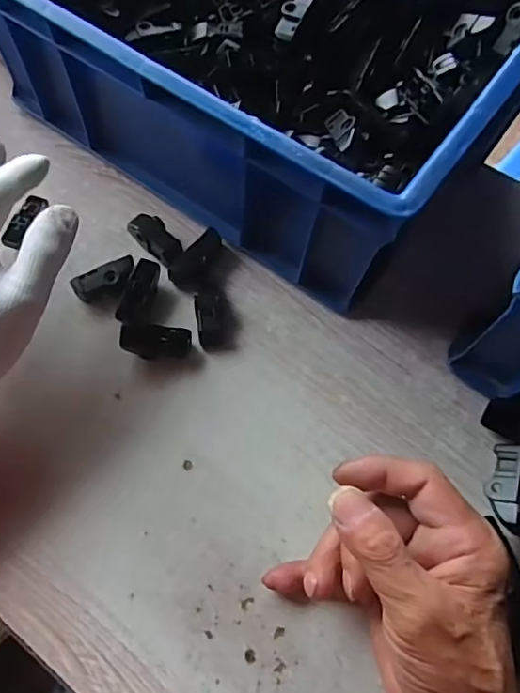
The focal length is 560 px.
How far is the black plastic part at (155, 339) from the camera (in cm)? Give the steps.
Opposite edges: (119, 338), (192, 347)
Actual size: about 5.0 cm
Size in the image = sqrt((192 - 119)^2 + (347 - 338)^2) = 74 px
Depth = focal length * actual size / size in the image = 560 * 5.0 / 74 = 37.8 cm
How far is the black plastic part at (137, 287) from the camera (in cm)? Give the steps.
Opposite edges: (149, 259), (127, 324)
Actual size: about 4.8 cm
Size in the image = sqrt((149 - 127)^2 + (324 - 259)^2) = 69 px
Depth = focal length * actual size / size in the image = 560 * 4.8 / 69 = 39.0 cm
